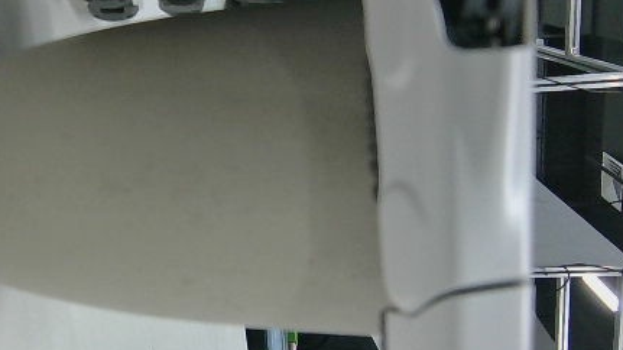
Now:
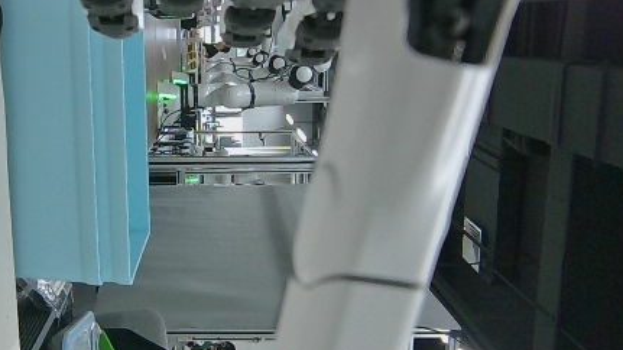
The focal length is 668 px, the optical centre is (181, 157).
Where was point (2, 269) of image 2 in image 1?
hidden
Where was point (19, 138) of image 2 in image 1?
hidden
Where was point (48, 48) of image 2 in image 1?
out of view
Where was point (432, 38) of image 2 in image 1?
on the gripper
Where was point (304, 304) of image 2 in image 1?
on the gripper
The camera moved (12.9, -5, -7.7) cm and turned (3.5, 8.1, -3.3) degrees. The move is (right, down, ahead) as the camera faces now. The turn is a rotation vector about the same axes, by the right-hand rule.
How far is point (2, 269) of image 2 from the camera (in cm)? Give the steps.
Match in image 1: hidden, so can't triangulate
Depth by eye: about 64.9 cm
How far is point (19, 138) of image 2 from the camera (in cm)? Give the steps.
Match in image 1: hidden, so can't triangulate
Depth by eye: about 67.2 cm
